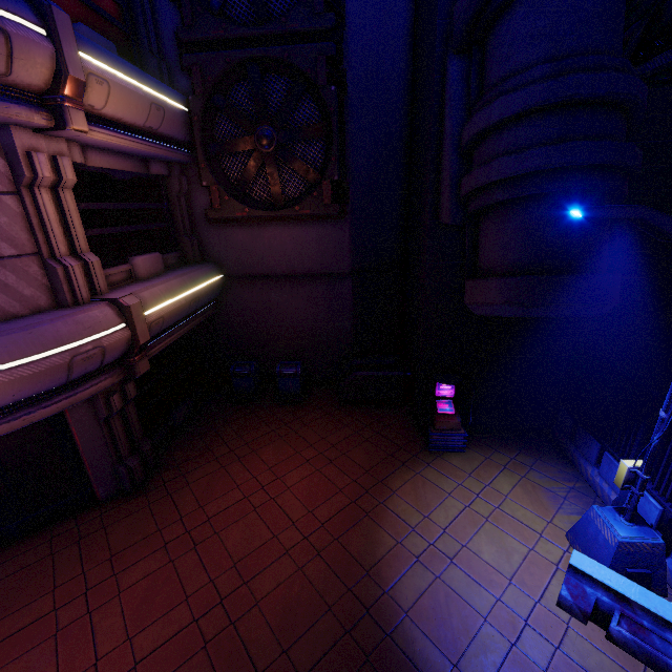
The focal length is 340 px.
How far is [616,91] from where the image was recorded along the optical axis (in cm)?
504

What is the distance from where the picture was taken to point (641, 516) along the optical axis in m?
5.88

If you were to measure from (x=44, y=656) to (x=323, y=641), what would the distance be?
4276 mm

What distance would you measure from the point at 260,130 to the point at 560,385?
10.7 metres

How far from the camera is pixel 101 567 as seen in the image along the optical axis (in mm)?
6406

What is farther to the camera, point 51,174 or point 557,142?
point 51,174

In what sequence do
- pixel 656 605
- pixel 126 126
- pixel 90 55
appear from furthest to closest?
pixel 126 126
pixel 90 55
pixel 656 605

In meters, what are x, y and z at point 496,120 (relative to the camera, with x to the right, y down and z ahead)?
(2.73, -3.68, 5.72)

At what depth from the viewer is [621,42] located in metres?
5.52

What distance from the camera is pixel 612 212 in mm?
4000

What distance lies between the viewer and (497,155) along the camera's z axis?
6.00m

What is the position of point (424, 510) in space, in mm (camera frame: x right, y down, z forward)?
(1933, 3809, 7320)

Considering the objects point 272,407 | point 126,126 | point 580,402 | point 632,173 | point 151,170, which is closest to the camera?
point 632,173

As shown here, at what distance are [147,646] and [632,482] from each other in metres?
8.21

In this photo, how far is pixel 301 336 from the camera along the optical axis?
39.9 ft

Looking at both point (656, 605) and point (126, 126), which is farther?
point (126, 126)

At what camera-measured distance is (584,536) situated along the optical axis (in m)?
6.18

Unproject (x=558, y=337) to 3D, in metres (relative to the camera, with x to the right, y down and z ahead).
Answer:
(5.82, 0.04, 8.80)

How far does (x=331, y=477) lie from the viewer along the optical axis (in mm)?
8320

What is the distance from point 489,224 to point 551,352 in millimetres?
4573

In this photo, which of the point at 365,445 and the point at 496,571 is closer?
the point at 496,571

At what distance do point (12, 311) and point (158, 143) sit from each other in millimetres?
5326

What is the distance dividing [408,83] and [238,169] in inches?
250
